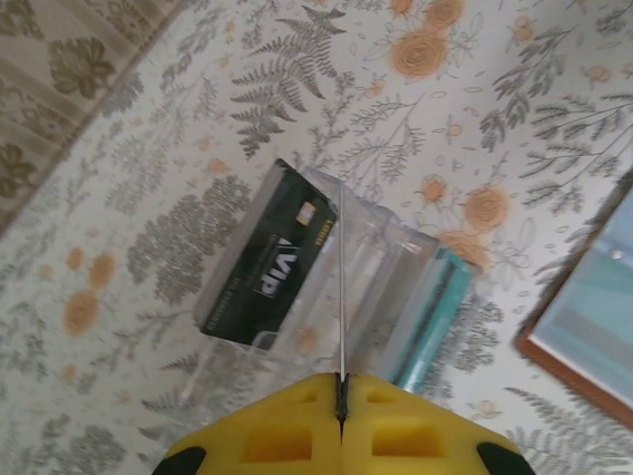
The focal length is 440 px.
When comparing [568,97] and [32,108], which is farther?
[32,108]

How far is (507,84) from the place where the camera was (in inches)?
12.09

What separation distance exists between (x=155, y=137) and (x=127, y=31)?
148 millimetres

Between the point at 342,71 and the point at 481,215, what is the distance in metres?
0.172

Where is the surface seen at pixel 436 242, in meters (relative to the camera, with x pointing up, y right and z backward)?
(-0.003, 0.068, -0.243)

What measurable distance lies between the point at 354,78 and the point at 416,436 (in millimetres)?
332

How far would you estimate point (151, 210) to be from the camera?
15.76 inches

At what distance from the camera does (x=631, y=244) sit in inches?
9.49

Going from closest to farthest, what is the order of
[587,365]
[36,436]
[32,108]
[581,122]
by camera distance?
[587,365], [581,122], [36,436], [32,108]

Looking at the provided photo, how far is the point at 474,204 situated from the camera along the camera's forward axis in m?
0.291

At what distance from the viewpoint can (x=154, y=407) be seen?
1.109ft

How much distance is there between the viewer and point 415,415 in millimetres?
71

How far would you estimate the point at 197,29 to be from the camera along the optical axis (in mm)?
451

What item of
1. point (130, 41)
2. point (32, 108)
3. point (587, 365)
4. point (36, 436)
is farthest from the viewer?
point (130, 41)

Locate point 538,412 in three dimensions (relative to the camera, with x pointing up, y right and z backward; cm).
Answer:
(-10.0, 12.7, -24.2)

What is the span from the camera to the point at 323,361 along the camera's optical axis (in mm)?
298

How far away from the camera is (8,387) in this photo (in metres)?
0.402

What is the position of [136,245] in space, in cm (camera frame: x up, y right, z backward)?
(-0.7, -16.1, -39.4)

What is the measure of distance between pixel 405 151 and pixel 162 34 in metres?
0.319

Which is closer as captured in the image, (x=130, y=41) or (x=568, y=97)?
(x=568, y=97)

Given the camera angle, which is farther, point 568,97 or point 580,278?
point 568,97

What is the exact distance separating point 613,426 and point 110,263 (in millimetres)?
396

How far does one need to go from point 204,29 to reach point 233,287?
1.130ft
